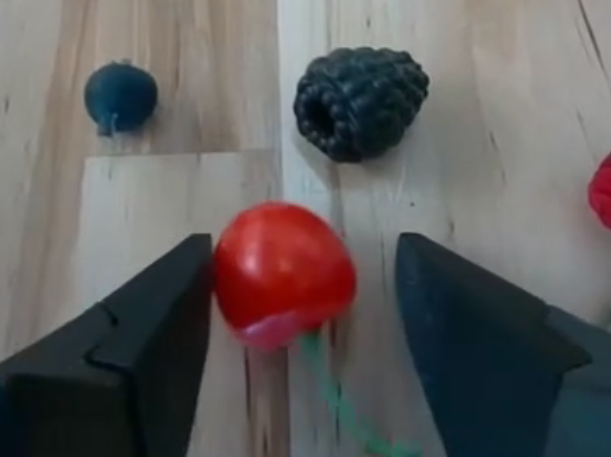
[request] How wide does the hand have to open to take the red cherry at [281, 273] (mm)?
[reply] 25
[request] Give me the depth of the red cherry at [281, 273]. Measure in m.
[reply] 0.095
